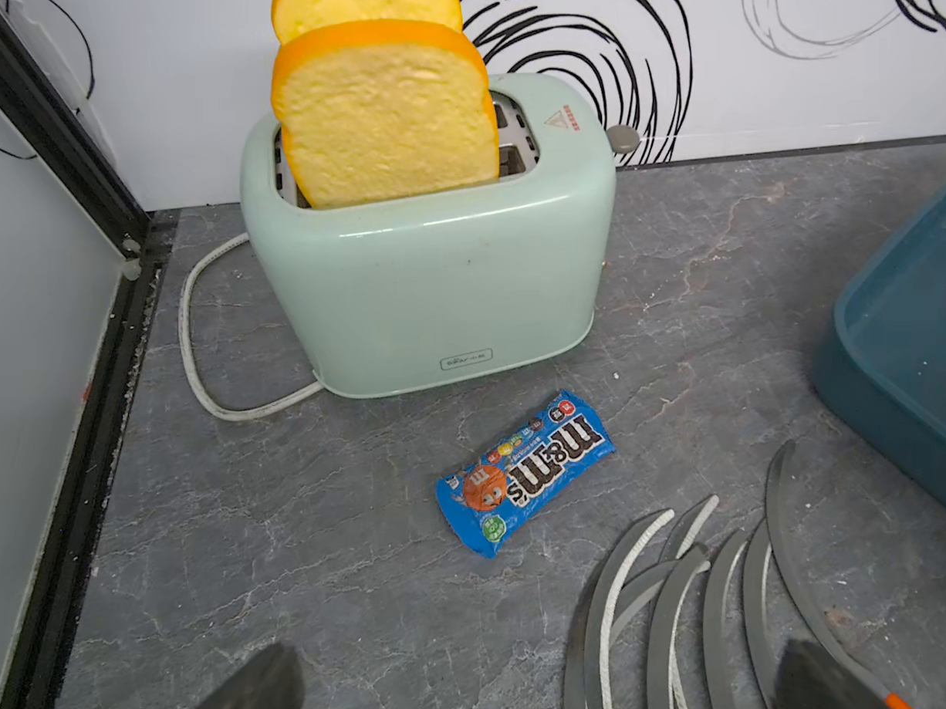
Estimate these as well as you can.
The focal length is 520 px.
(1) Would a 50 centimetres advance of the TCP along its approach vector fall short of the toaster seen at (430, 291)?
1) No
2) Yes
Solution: 1) No
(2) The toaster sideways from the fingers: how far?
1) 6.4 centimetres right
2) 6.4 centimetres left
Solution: 2) 6.4 centimetres left
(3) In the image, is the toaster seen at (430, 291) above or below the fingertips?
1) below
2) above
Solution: 2) above
